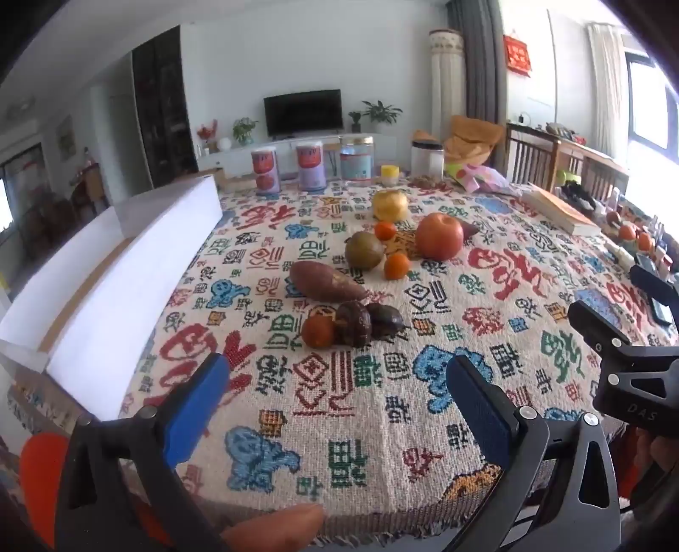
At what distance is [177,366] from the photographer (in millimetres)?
225

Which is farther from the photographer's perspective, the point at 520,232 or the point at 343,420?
the point at 520,232

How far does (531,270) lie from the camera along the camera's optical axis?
31.1cm

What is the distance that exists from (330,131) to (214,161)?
141.0 centimetres

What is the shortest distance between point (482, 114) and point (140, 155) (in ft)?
15.39

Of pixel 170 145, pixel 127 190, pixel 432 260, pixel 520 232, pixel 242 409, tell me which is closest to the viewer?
pixel 242 409

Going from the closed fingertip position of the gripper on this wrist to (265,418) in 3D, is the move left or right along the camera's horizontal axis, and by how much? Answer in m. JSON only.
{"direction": "left", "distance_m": 0.057}

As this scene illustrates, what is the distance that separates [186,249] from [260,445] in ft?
1.07

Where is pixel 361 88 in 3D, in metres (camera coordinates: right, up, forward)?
(0.285, 2.148, 2.345)

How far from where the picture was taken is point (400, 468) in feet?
0.47

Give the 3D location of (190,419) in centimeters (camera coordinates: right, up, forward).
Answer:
(-4.8, -4.6, 6.8)

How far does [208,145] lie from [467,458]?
3.50 meters

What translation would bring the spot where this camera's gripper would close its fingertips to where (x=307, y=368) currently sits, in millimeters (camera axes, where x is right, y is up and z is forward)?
(-25, -43, 93)

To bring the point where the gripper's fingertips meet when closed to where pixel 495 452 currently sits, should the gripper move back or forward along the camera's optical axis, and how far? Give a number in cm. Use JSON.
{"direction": "back", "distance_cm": 7.2}

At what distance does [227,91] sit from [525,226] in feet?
10.70

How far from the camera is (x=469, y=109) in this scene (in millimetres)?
2088

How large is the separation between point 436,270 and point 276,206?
1.218 ft

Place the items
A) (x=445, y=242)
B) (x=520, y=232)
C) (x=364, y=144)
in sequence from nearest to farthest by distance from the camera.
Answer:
(x=445, y=242), (x=520, y=232), (x=364, y=144)

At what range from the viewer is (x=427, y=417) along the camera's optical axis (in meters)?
0.17

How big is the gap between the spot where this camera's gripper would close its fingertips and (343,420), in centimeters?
8.9

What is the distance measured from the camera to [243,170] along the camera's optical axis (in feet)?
9.02

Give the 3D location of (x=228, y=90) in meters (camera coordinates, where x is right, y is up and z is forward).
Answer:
(-1.249, 2.228, 2.276)

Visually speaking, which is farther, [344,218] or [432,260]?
[344,218]

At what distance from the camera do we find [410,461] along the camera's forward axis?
148mm

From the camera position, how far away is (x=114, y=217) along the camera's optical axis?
46.4cm

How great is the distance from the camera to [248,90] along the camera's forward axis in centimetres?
230.8

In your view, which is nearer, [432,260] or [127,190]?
[432,260]
